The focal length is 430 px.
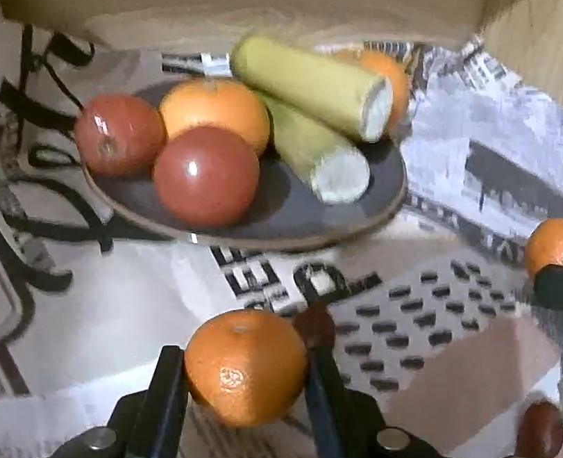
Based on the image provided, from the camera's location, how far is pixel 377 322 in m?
0.19

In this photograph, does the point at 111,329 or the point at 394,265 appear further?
the point at 394,265

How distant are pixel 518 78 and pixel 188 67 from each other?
358mm

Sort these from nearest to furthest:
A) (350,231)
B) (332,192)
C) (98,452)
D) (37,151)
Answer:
(98,452) → (350,231) → (332,192) → (37,151)

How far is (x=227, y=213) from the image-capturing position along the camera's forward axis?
0.18m

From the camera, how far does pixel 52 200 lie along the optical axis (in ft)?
0.70

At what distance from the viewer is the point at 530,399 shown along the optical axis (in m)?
0.16

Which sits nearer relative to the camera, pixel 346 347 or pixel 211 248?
pixel 346 347

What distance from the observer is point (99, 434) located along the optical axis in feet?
0.23

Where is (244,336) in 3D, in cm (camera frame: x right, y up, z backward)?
(-0.9, -2.7, -10.4)

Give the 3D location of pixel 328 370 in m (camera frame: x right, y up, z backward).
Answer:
(0.012, -0.034, -0.099)

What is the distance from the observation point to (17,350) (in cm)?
14.8

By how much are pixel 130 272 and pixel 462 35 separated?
466 millimetres

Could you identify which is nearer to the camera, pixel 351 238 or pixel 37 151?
pixel 351 238

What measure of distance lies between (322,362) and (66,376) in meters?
0.10

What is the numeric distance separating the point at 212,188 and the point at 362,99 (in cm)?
8.4

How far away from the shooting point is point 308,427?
0.14m

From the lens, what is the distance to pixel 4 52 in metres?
0.20

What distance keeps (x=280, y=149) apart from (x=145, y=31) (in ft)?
0.60

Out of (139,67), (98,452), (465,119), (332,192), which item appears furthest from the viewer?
(465,119)

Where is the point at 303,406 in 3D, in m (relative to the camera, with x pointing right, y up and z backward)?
(0.009, -0.065, -0.149)

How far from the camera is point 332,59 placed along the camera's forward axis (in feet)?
0.71

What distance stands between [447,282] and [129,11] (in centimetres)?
30.7
